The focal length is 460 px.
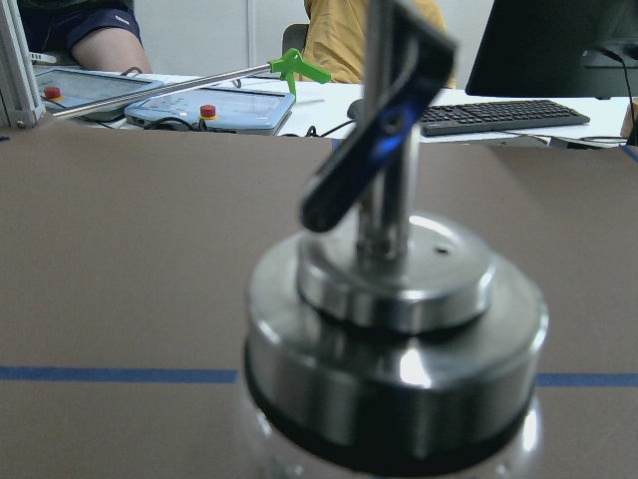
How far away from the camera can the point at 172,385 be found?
10.52 inches

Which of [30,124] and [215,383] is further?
[30,124]

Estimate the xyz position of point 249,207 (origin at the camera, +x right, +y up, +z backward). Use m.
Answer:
(-0.068, 0.030, -0.447)

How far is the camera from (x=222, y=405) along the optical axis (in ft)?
0.845

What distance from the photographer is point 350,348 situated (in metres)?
0.140

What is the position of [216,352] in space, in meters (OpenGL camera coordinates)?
(-0.065, -0.072, -0.290)

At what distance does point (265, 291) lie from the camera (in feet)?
0.535

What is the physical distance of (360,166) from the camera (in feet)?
0.450

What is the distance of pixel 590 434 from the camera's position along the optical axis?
0.840ft

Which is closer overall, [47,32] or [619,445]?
[619,445]

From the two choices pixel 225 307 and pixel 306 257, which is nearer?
pixel 306 257

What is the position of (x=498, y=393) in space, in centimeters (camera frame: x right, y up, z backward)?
(5.5, -4.8, -14.1)

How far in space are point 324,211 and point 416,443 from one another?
7.5 centimetres

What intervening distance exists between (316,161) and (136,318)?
0.306 m

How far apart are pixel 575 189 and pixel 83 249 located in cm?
51.4

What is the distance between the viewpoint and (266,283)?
16.7 centimetres

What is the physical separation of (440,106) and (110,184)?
0.799 meters

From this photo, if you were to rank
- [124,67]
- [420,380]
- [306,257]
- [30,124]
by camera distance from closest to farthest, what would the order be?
[420,380] < [306,257] < [30,124] < [124,67]

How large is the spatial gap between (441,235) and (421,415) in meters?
0.067

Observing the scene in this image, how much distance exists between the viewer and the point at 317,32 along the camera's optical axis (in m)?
1.449

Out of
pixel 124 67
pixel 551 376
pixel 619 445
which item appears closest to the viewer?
pixel 619 445

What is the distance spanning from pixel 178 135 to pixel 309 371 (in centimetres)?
51.6

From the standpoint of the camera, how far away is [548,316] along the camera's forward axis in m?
0.339
